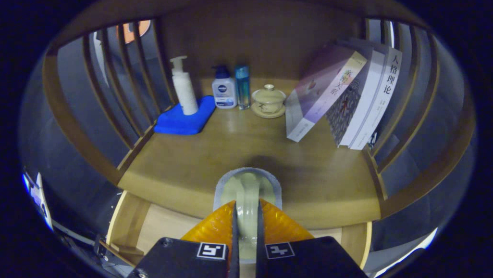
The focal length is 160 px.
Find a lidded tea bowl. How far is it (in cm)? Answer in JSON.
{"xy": [268, 100], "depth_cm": 34.3}
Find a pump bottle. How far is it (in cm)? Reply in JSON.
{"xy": [184, 87], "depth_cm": 34.1}
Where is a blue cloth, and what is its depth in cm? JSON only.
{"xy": [185, 121], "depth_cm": 35.2}
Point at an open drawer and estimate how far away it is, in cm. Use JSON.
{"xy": [164, 224], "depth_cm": 28.0}
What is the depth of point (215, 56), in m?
0.338
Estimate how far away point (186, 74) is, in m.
0.327
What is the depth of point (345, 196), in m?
0.210
